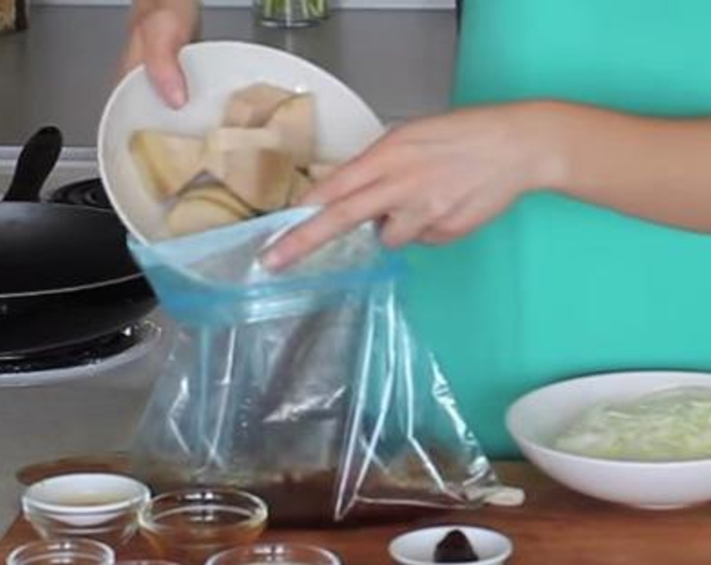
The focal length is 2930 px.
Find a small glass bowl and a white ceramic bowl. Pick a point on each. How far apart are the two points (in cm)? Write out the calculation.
Small glass bowl: pixel (86, 507), depth ≈ 171.9 cm
White ceramic bowl: pixel (208, 111), depth ≈ 186.9 cm
Offset in the image plane ≈ 24.9 cm
Depth offset = 186.9 - 171.9 = 15.0 cm
Total distance = √(offset in the image plane² + depth offset²) = √(24.9² + 15.0²) = 29.1 cm
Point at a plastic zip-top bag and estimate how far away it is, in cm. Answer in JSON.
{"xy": [301, 382], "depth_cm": 172.8}
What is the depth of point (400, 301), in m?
1.72
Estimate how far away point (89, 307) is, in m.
2.01
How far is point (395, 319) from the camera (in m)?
1.72
